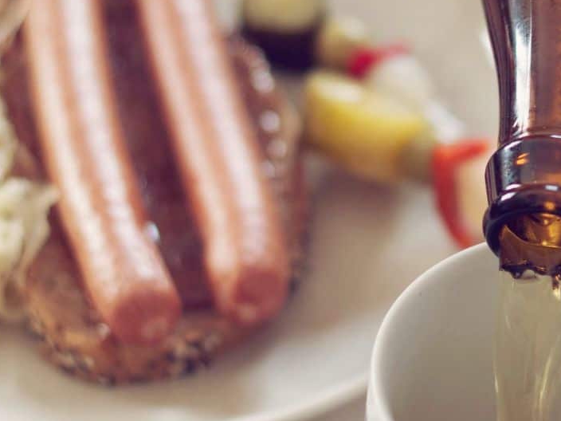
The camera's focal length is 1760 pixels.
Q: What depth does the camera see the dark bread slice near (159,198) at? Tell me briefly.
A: Around 0.517 meters.
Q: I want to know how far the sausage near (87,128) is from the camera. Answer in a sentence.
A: It's 0.496 meters away.
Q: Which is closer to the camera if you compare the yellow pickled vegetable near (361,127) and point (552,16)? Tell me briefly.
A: Looks like point (552,16).
